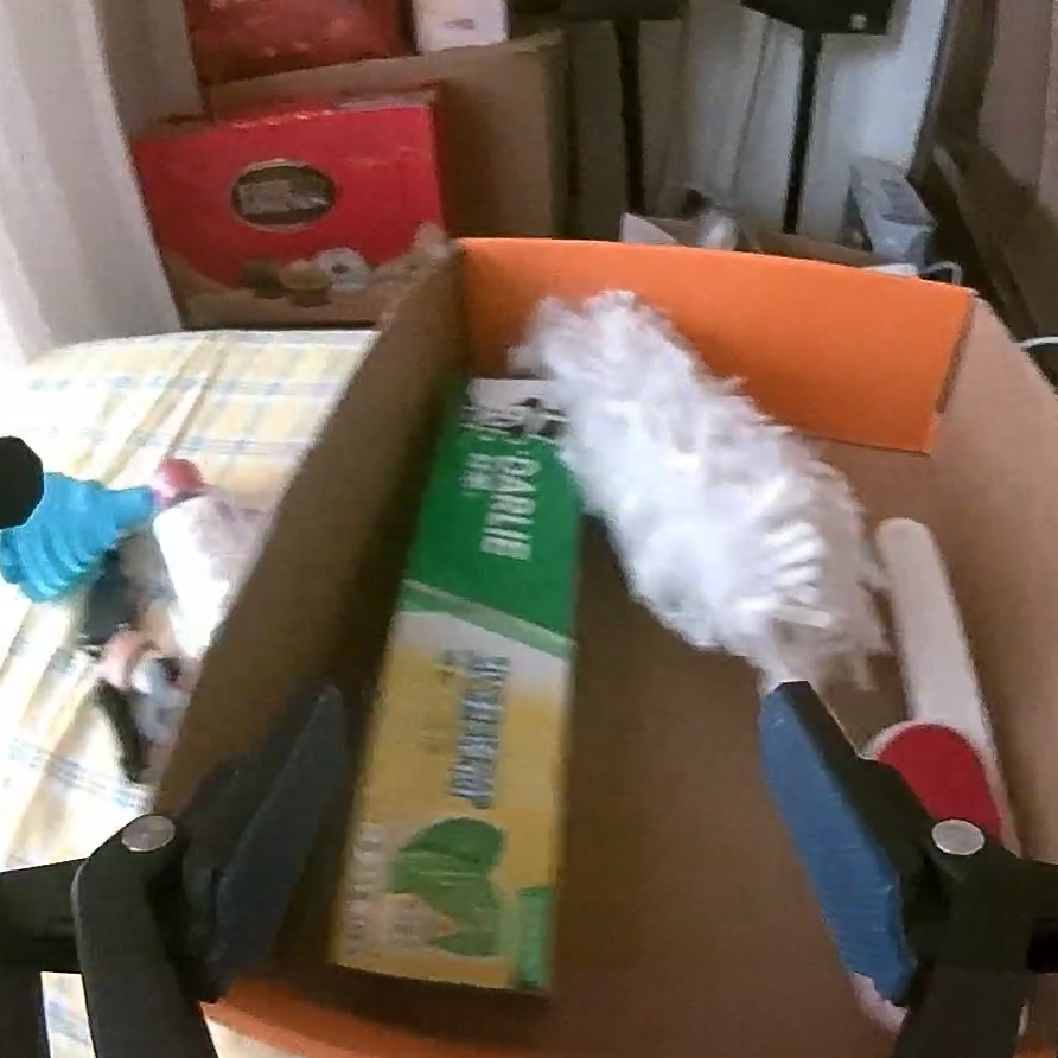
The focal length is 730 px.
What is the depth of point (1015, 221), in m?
0.609
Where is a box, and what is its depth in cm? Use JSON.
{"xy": [448, 881], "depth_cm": 16.9}
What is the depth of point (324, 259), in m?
0.686
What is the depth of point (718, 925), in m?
0.194
